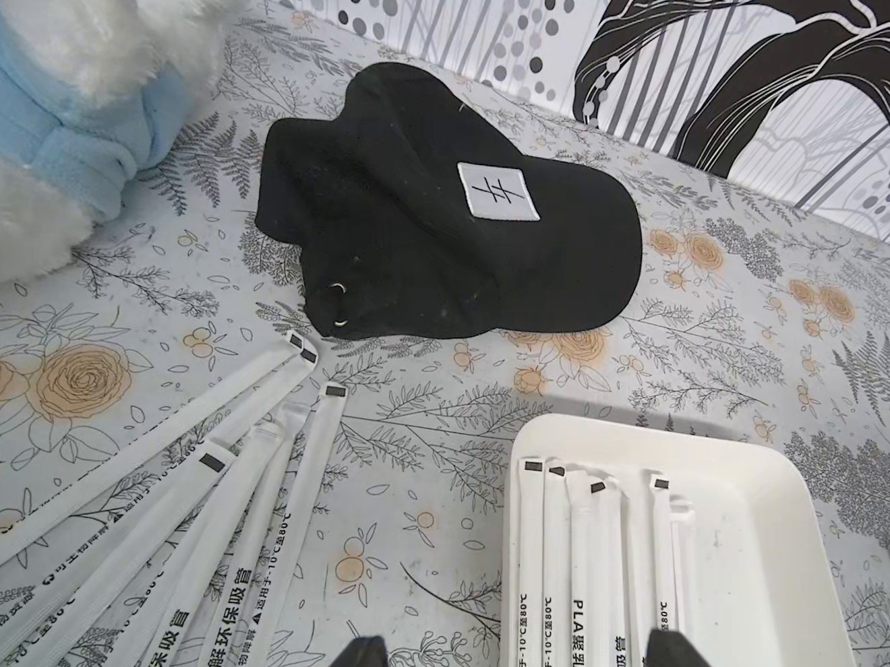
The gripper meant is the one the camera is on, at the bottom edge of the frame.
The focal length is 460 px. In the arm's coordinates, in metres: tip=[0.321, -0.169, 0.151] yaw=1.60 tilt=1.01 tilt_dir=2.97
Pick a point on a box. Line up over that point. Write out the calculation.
Box: pixel (745, 595)
Spot straight below the gripper: (418, 659)
Offset right in the picture ≈ 0.188 m
Offset up in the picture ≈ 0.031 m
Picture right, in the arm's axes = (cos(yaw), sin(yaw)) = (cos(1.60), sin(1.60)) = (-0.029, 1.000)
Picture up, in the arm's axes = (-sin(yaw), cos(yaw)) = (-1.000, -0.029)
Move = offset right · picture right + offset up · picture up = 0.188 · (-0.029, 1.000) + 0.031 · (-1.000, -0.029) = (-0.036, 0.187) m
New position = tip + move = (0.321, -0.169) + (-0.036, 0.187) = (0.285, 0.018) m
Distance to move = √((-0.036)² + 0.187²) = 0.190 m
Lined up already (within 0.02 m)? 0.190 ≥ 0.02, so no
